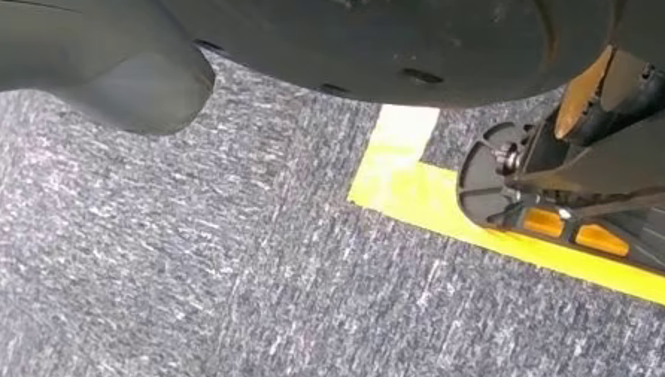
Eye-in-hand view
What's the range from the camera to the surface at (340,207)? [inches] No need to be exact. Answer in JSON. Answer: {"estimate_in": 35}
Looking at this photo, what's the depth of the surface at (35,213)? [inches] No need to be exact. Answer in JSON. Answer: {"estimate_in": 46}
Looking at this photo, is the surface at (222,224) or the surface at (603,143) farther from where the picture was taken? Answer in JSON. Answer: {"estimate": "surface at (222,224)"}
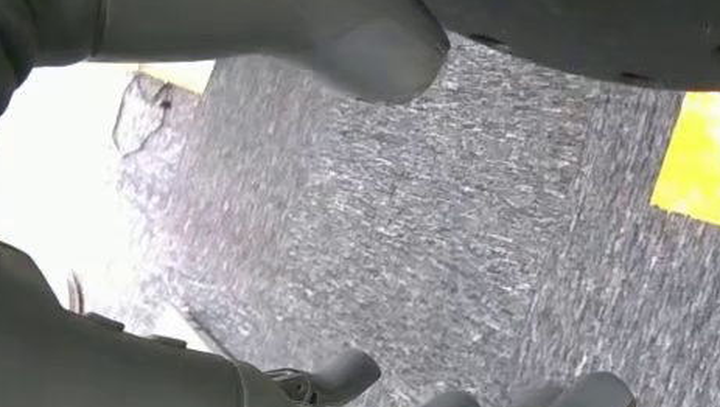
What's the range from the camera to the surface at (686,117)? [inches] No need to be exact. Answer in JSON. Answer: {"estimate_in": 31}
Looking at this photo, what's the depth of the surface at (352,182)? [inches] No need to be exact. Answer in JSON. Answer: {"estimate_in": 50}
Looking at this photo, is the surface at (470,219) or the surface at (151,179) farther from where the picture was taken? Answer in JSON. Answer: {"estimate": "surface at (151,179)"}
